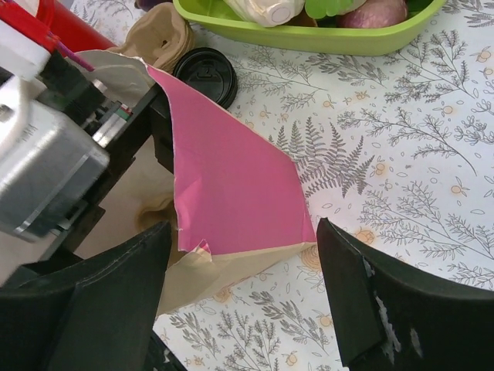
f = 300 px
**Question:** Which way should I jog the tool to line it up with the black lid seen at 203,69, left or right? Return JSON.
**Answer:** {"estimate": "left"}

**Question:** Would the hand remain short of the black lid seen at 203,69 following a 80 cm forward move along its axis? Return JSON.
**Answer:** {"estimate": false}

